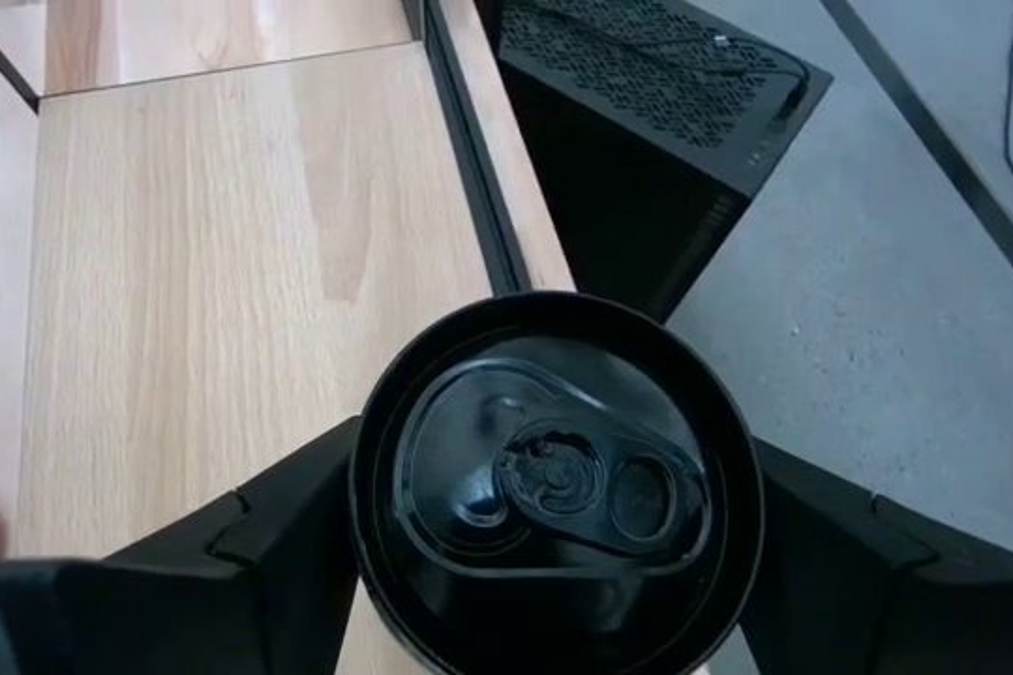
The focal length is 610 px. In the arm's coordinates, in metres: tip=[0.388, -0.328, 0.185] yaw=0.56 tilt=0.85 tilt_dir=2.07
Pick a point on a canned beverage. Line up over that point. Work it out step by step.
Canned beverage: at (548, 490)
Spot straight below the gripper: (536, 443)
Error right in the image: about -0.004 m
Error up in the image: about -0.018 m
Image right, in the arm's axes = (cos(yaw), sin(yaw)) = (cos(0.56), sin(0.56)) = (0.847, 0.531)
Image up, in the arm's axes = (-sin(yaw), cos(yaw)) = (-0.531, 0.847)
Move = error right * image right + error up * image up = -0.004 * (0.847, 0.531) + (-0.018) * (-0.531, 0.847) = (0.006, -0.017) m
Target = tip + move = (0.388, -0.328) + (0.006, -0.017) = (0.394, -0.345) m
Length of the move = sqrt(0.006^2 + (-0.017)^2) = 0.018 m
Lined up already (within 0.02 m)? 0.018 < 0.02, so yes
